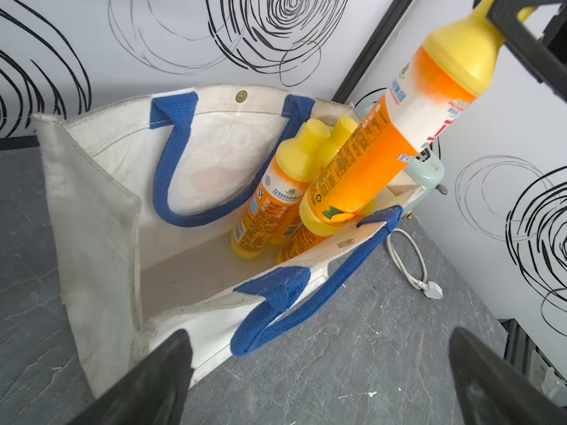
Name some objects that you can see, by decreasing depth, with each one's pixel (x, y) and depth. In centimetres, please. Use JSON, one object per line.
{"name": "white power plug", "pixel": [431, 289], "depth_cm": 57.3}
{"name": "white canvas bag", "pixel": [146, 195], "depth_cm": 26.0}

